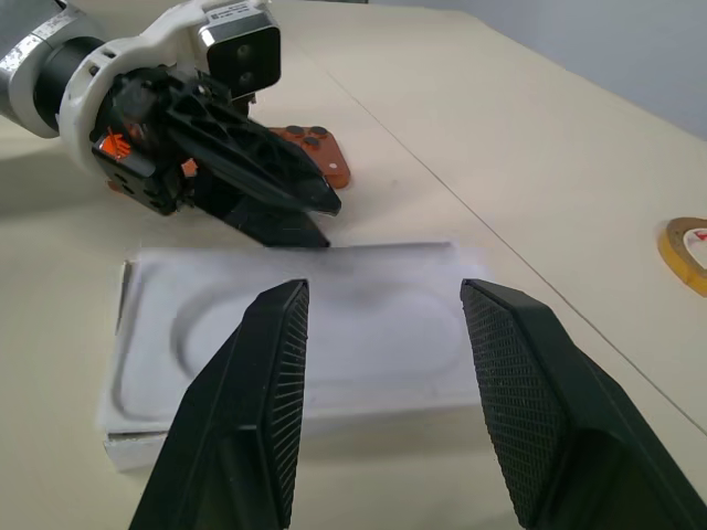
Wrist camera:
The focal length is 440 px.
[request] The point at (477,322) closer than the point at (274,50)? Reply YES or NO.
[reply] YES.
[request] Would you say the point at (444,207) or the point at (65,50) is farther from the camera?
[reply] The point at (444,207).
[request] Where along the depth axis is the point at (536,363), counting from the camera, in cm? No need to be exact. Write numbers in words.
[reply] Seven centimetres.
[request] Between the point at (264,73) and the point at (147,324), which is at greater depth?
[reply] The point at (264,73).
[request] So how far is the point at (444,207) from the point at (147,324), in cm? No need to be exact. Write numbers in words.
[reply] Twenty-two centimetres.
